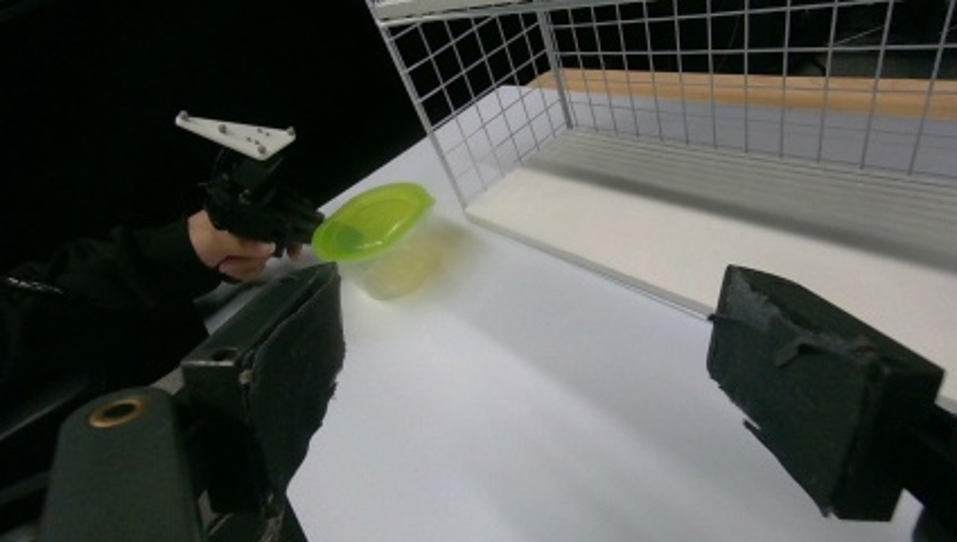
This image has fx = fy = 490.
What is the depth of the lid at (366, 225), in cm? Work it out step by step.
Real span ≈ 10.0 cm
Edge pixels: (326, 258), (417, 185)
Span in the image = √((417 - 326)² + (258 - 185)²) = 117 px
Depth = focal length · real span / span in the image = 490 · 10.0 / 117 = 41.9 cm
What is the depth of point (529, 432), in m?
0.282
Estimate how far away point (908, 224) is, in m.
0.280
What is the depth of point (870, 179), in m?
0.315
